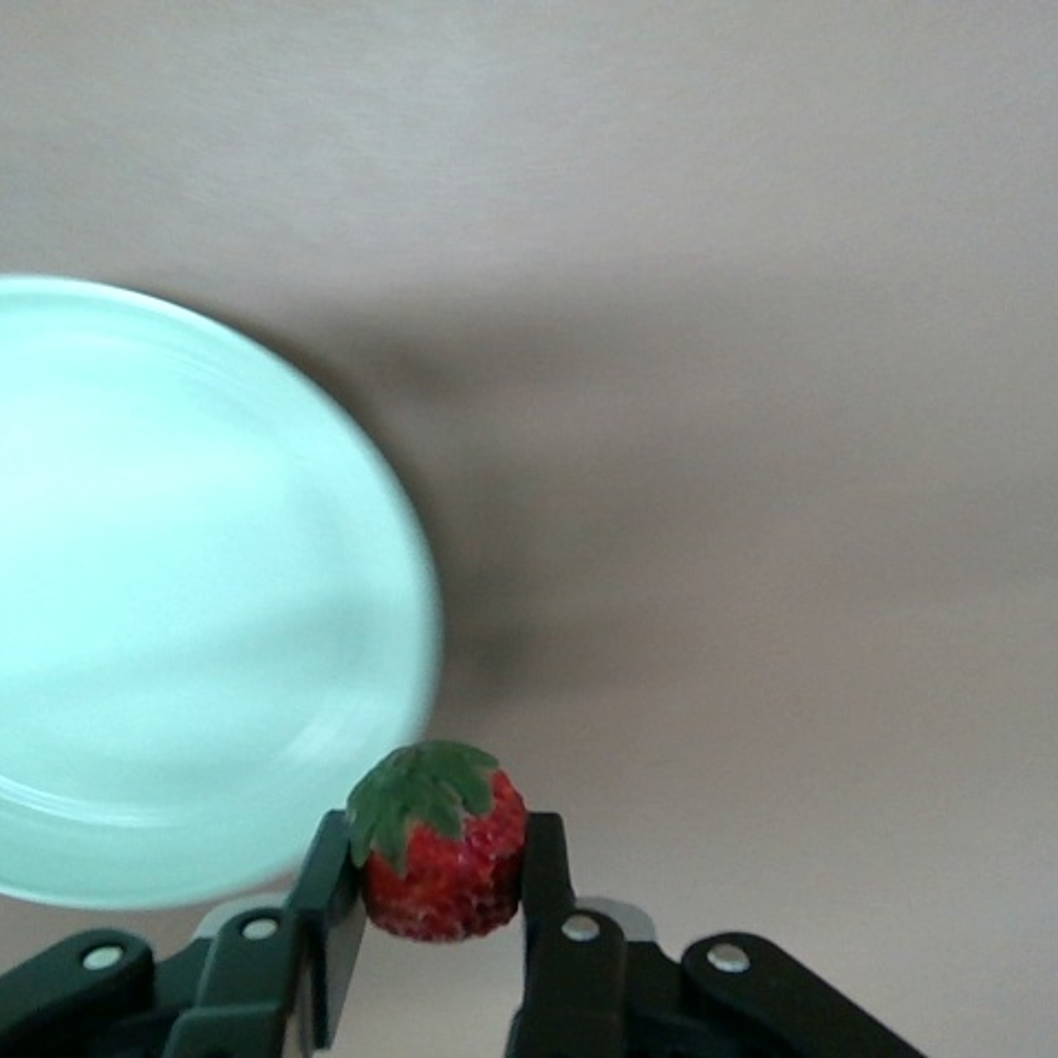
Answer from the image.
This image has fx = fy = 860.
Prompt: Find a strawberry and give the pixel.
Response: (x=437, y=838)

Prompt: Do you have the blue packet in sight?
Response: No

